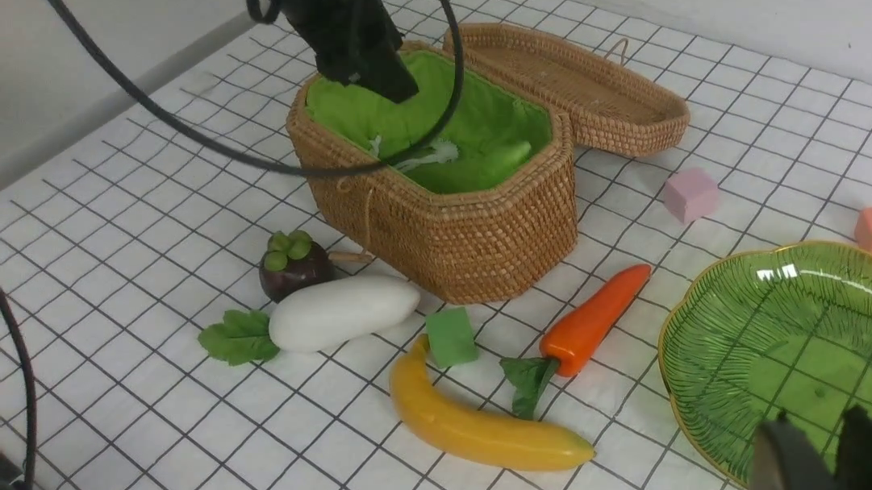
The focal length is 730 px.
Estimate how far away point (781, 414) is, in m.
0.565
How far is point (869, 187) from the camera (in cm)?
71.1
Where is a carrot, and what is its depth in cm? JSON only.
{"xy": [568, 346], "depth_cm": 58.3}
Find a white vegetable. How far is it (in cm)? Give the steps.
Location: (339, 310)
Edges: (269, 329), (418, 294)
Size in pixels = √((418 − 269)² + (329 − 294)²) = 153 px
Actual size ≈ 12.8 cm
Distance from the camera = focal length × actual size ÷ size in pixels = 730 × 12.8 ÷ 153 = 61.1 cm
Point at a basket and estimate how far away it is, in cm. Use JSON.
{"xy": [528, 58], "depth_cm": 84.0}
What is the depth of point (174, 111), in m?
0.902
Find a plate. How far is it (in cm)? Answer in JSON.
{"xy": [811, 330], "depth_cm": 61.2}
